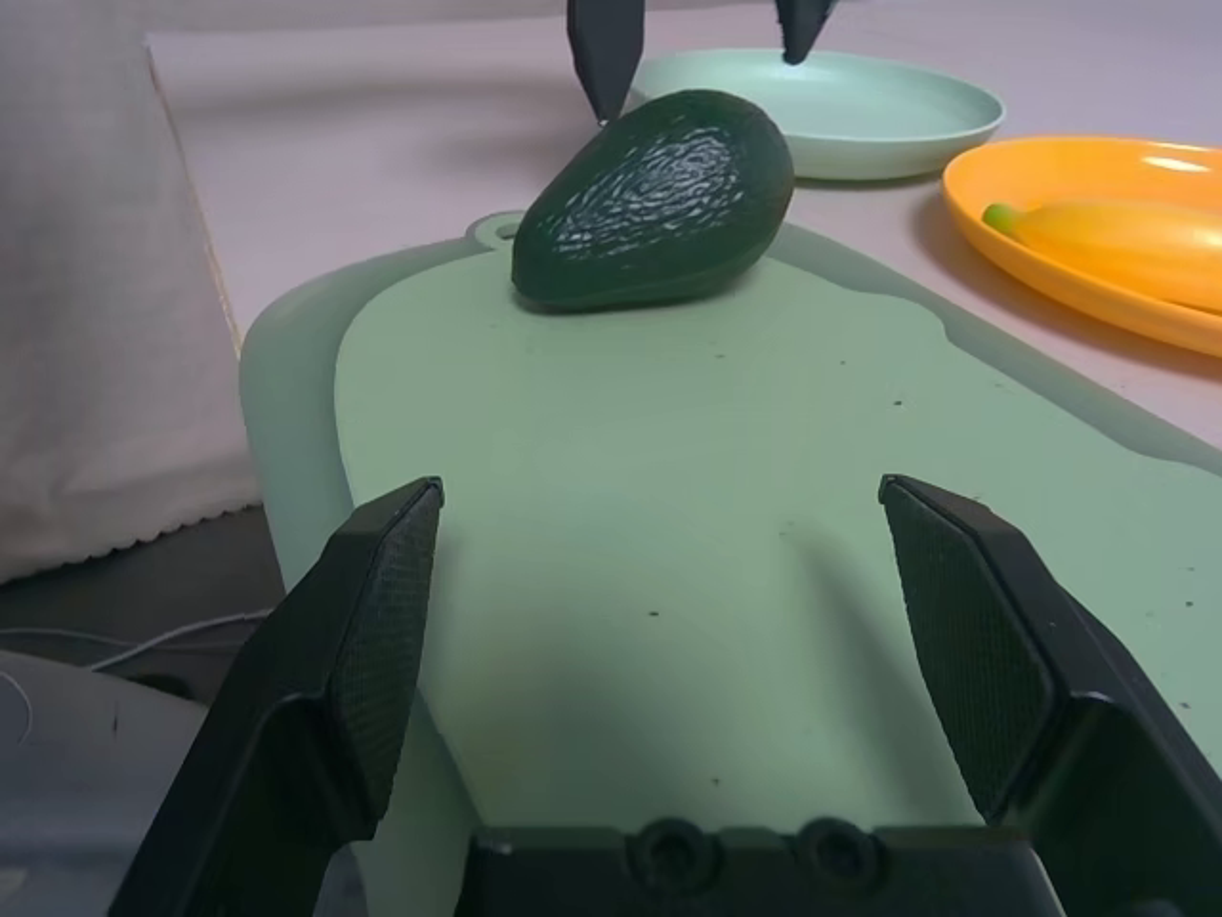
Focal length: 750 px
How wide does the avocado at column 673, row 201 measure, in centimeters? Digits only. 6.0
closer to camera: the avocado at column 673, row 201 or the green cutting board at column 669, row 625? green cutting board
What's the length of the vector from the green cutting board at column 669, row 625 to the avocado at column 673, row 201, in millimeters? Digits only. 132
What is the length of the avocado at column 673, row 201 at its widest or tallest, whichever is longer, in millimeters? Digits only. 87
